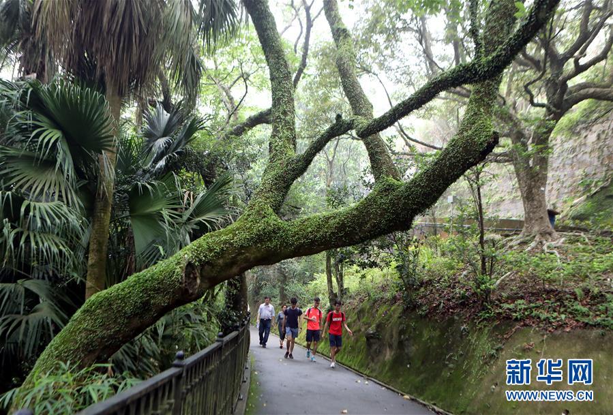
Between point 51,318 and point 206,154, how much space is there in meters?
4.27

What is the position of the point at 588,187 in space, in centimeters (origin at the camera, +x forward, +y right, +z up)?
(1151, 819, 60)

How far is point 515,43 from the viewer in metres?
3.95

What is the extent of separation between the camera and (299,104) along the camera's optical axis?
24.1m

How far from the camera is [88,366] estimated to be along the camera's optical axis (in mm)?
3838

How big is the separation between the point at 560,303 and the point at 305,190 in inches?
568

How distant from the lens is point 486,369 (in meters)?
6.03

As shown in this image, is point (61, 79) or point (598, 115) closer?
point (61, 79)

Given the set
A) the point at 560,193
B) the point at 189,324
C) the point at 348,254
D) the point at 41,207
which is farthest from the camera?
the point at 560,193

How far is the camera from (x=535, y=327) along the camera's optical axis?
19.5 ft

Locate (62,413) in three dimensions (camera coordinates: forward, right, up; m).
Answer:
(2.76, -1.70, -1.43)

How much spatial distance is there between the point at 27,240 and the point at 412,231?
320 inches

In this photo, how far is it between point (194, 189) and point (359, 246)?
4157mm

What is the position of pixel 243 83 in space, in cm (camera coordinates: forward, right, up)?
(1510, -242, 474)

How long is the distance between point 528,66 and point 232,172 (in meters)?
8.71

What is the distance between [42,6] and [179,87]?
2.18 metres

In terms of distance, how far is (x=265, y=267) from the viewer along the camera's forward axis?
23656mm

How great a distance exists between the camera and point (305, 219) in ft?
14.9

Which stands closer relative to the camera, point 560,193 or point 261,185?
point 261,185

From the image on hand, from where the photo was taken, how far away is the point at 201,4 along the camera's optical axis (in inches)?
260

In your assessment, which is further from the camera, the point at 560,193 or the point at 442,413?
the point at 560,193

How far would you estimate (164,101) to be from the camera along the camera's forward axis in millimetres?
8336

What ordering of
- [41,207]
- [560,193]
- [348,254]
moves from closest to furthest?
1. [41,207]
2. [348,254]
3. [560,193]
